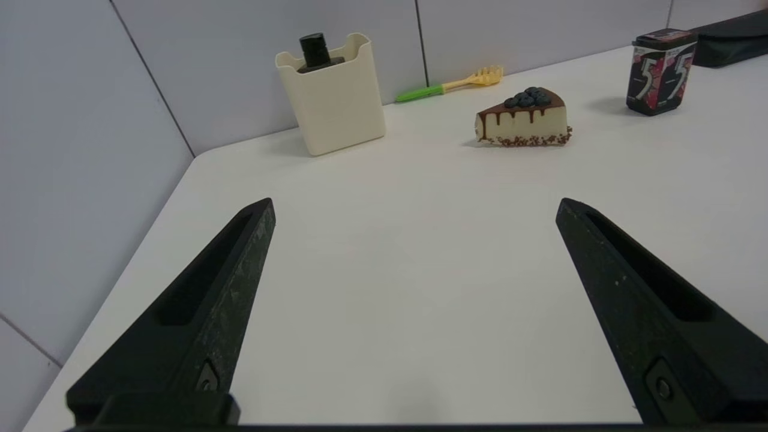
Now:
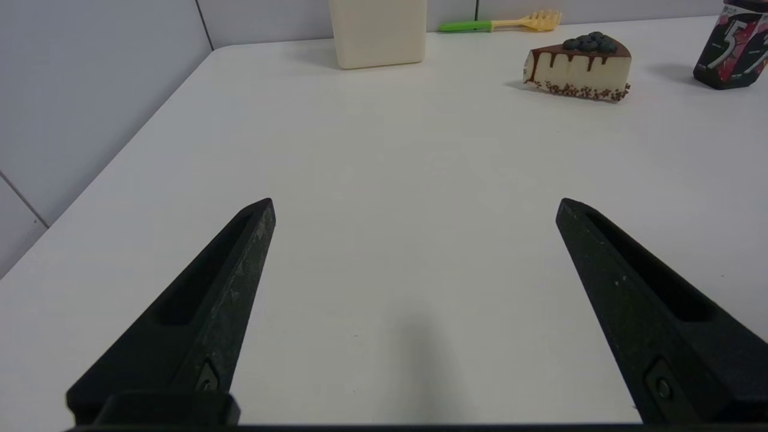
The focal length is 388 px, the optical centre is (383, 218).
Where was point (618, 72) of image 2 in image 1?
[558, 120]
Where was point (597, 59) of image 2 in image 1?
[536, 112]
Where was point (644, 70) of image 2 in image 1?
[583, 108]
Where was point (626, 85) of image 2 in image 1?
[568, 129]
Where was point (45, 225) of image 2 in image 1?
[59, 365]
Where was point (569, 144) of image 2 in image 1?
[527, 195]
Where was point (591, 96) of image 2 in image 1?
[540, 143]
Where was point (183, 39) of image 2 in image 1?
[165, 154]
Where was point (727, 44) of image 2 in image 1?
[646, 78]
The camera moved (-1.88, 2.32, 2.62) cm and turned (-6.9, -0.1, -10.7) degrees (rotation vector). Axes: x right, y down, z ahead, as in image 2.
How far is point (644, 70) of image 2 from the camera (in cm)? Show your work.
Match in image 1: (583, 108)
Lens distortion: small
Without the rotation = (583, 108) rotated by (6.9, 0.1, 10.7) degrees = (613, 97)
Parallax in x = 613 − 644 = -31 px
Pixels from centre = 613 − 383 = 230 px
Depth = (focal length × move right − pixels from centre × move ahead) ÷ parallax = (388 × (-1.88) − 230 × 2.62) ÷ (-31) = (-729.44 − 602.6) ÷ (-31) = -1332.04 ÷ (-31) = 43.0 cm
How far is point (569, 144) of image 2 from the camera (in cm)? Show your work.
Match in image 1: (527, 195)
Lens distortion: small
Without the rotation = (527, 195) rotated by (6.9, 0.1, 10.7) degrees = (535, 176)
Parallax in x = 535 − 569 = -34 px
Pixels from centre = 535 − 383 = 152 px
Depth = (focal length × move right − pixels from centre × move ahead) ÷ parallax = (388 × (-1.88) − 152 × 2.62) ÷ (-34) = (-729.44 − 398.24) ÷ (-34) = -1127.68 ÷ (-34) = 33.2 cm
